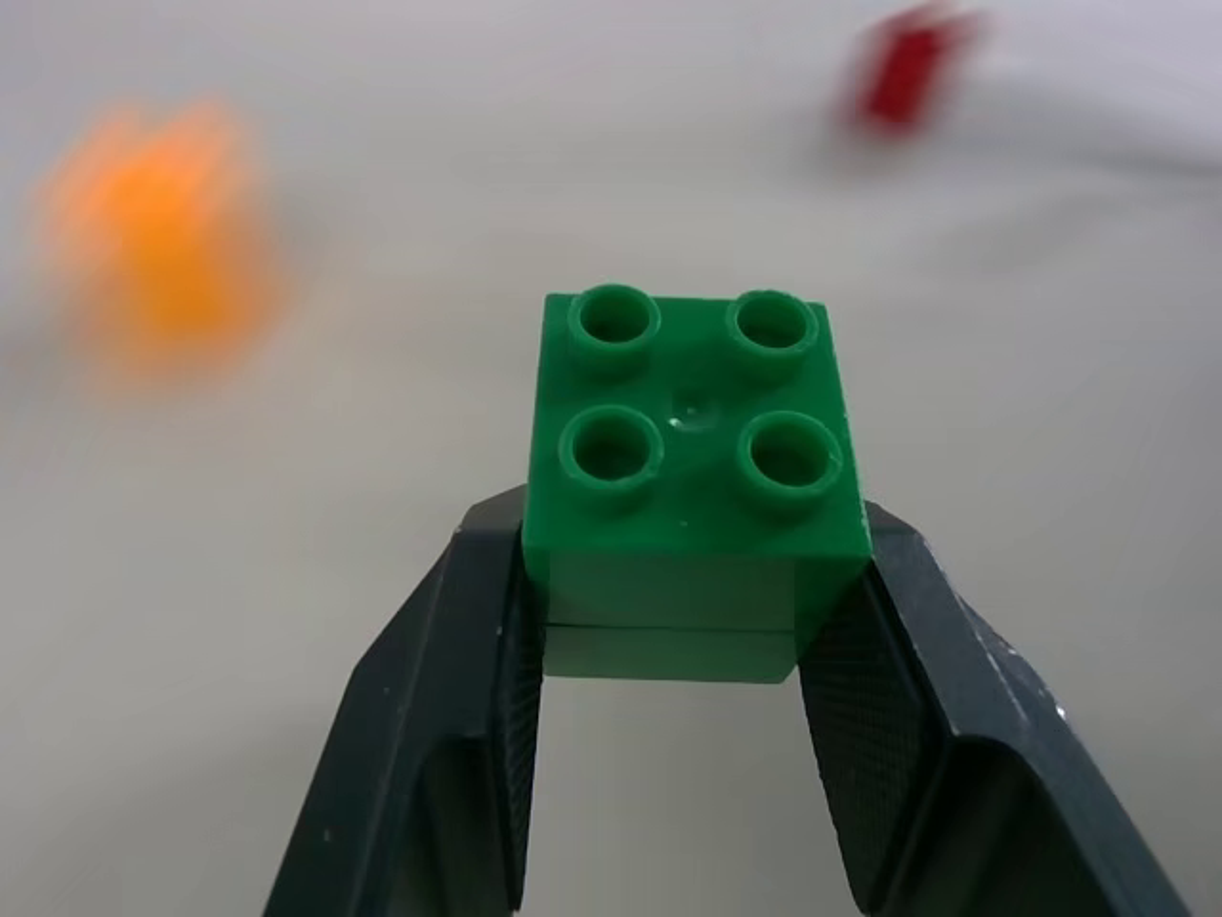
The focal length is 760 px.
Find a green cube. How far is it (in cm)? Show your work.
Location: (697, 535)
Opposite edges: (529, 477), (857, 490)
Size in the image = √((857 - 529)² + (490 - 477)²) = 328 px
True size ≈ 3.2 cm
Depth = focal length × true size / size in the image = 760 × 3.2 / 328 = 7.4 cm
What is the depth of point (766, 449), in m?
0.075
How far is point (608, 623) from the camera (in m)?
0.083
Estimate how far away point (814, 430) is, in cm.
7.2
